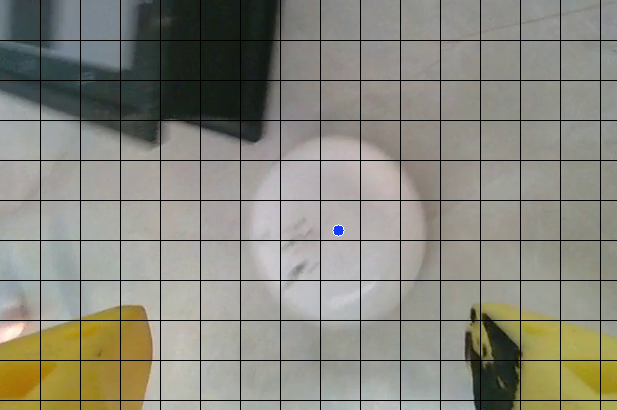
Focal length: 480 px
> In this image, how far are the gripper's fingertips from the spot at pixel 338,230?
2.8 centimeters
